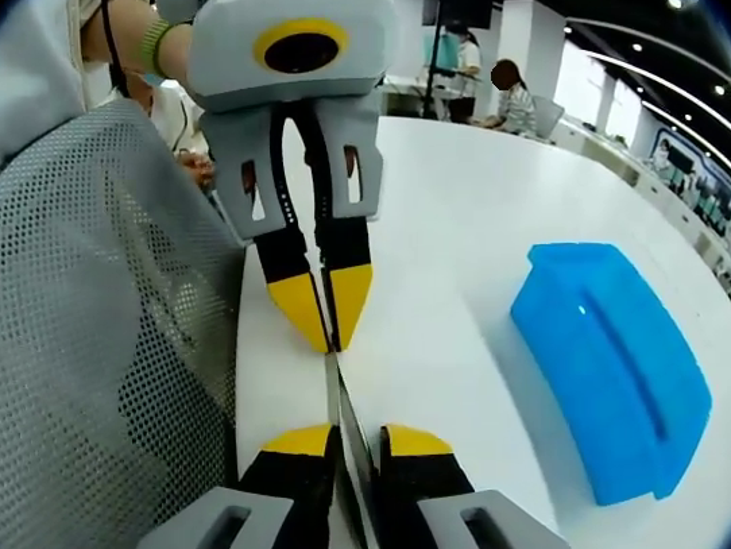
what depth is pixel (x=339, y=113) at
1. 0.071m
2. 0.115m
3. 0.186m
2.
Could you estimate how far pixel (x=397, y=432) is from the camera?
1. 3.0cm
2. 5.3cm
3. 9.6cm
3.
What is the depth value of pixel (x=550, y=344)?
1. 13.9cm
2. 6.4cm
1.
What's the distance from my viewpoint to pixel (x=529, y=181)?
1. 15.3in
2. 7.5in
1.
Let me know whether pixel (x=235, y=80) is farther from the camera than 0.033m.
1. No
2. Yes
2.
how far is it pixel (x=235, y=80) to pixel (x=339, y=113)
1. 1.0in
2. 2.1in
2.
